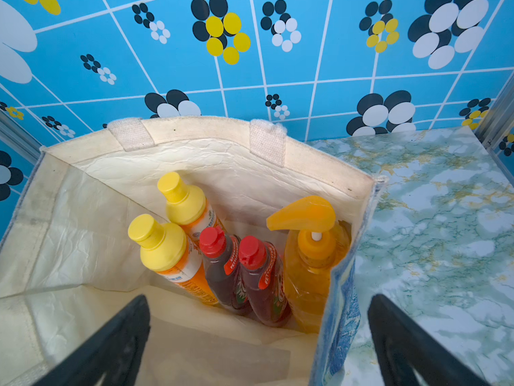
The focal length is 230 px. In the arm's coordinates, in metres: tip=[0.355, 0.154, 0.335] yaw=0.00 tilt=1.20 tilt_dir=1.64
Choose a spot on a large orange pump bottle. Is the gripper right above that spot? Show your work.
Large orange pump bottle: pixel (312, 260)
Going straight down, the gripper lands at: (290, 368)
Offset right in the picture ≈ 0.036 m
Offset up in the picture ≈ 0.063 m
Picture right, in the arm's axes = (cos(yaw), sin(yaw)) = (cos(0.00), sin(0.00)) = (1.000, 0.000)
Picture up, in the arm's axes = (-sin(yaw), cos(yaw)) = (0.000, 1.000)
Move = offset right * picture right + offset up * picture up = 0.036 * (1.000, 0.000) + 0.063 * (0.000, 1.000) = (0.036, 0.063) m
New position = tip + move = (0.355, 0.154) + (0.036, 0.063) = (0.391, 0.217) m
Distance to move = sqrt(0.036^2 + 0.063^2) = 0.073 m
Lined up (within 0.02 m)? 0.073 >= 0.02, so no
